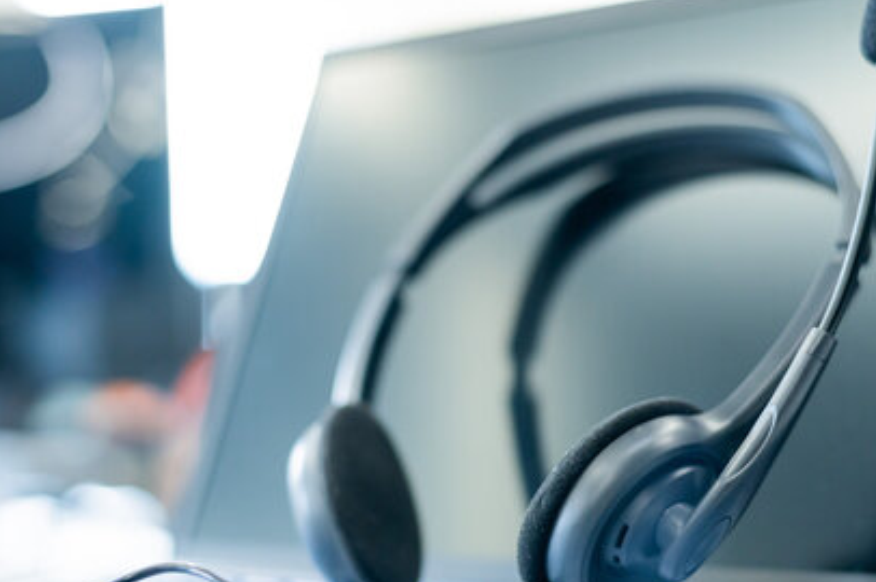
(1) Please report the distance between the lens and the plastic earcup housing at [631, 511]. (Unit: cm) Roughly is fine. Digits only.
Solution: 50
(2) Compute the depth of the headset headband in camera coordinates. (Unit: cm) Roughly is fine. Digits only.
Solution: 65
